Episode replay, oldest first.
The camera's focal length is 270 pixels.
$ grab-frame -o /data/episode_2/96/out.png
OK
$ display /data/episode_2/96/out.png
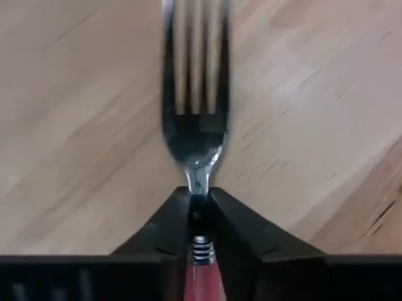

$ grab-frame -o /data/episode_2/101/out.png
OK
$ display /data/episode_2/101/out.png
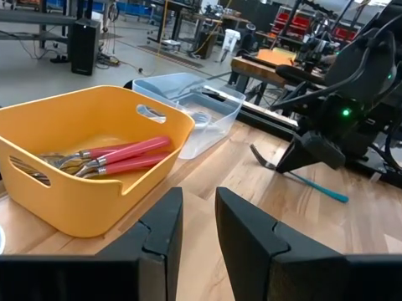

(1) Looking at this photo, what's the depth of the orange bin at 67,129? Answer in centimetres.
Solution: 32.0cm
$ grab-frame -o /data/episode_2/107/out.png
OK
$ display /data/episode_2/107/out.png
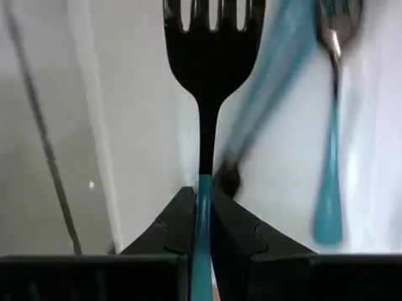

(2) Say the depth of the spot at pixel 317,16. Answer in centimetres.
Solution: 16.1cm
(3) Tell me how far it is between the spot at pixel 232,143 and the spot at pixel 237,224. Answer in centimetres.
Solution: 12.9cm
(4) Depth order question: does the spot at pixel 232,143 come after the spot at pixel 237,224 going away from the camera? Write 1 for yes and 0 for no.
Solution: 1
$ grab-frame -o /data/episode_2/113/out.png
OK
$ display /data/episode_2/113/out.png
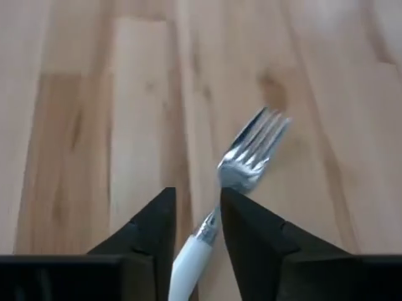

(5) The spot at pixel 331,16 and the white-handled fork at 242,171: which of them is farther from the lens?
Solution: the spot at pixel 331,16
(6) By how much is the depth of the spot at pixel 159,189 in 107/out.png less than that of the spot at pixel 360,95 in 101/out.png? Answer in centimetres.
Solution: 12.9cm
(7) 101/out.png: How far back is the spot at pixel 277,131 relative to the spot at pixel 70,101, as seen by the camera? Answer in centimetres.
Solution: 31.0cm
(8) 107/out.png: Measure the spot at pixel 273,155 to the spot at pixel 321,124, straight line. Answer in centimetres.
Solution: 3.6cm
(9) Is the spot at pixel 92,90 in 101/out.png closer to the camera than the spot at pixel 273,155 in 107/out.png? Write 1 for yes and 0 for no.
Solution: 0
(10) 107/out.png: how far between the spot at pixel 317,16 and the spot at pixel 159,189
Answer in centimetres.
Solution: 14.4cm
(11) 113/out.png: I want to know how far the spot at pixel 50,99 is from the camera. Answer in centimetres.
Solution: 15.0cm
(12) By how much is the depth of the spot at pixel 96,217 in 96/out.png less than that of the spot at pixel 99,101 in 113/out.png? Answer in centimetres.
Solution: 5.3cm
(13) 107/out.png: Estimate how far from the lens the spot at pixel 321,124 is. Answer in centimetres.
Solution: 17.7cm
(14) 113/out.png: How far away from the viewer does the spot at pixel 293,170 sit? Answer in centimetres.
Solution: 17.4cm
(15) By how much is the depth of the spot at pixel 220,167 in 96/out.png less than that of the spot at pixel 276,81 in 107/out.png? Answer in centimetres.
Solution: 7.2cm
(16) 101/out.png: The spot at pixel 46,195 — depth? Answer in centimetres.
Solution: 20.8cm
